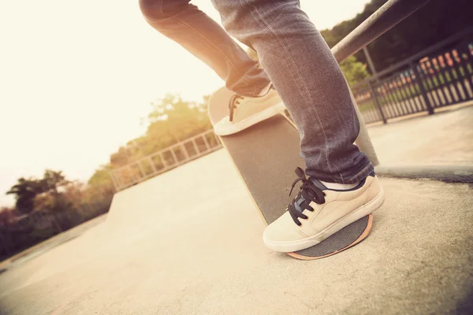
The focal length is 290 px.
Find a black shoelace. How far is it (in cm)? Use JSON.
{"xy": [304, 197], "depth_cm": 62.6}
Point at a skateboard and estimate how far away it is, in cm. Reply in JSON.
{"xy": [276, 172], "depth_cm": 82.3}
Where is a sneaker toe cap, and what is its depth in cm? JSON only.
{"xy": [282, 230], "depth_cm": 63.3}
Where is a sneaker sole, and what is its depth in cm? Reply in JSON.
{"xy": [330, 228], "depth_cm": 60.8}
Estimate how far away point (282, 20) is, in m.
0.536
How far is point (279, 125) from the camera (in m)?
0.839
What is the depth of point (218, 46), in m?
0.810
